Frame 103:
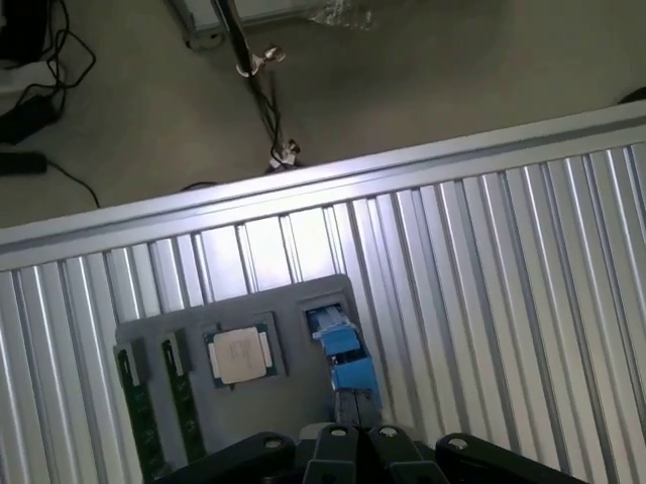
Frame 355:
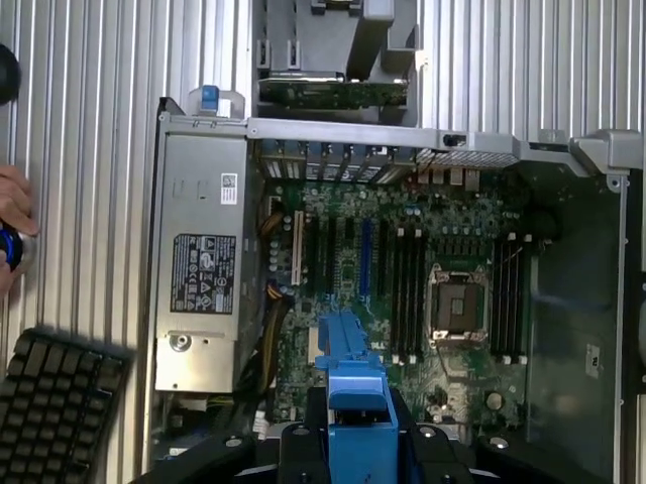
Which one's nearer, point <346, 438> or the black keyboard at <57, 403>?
Point <346, 438>.
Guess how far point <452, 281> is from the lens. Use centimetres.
About 48.0 centimetres.
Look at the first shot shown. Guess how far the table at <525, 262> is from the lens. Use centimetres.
About 35.4 centimetres.
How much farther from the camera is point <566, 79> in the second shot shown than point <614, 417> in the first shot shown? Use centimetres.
16.7 centimetres.
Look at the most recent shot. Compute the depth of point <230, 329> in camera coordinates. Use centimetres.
About 32.2 centimetres.
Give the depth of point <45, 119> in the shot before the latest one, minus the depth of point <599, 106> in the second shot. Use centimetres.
65.4 centimetres.
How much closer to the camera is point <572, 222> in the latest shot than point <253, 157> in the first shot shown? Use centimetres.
78.6 centimetres.
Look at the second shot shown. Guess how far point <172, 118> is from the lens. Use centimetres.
About 32.0 centimetres.
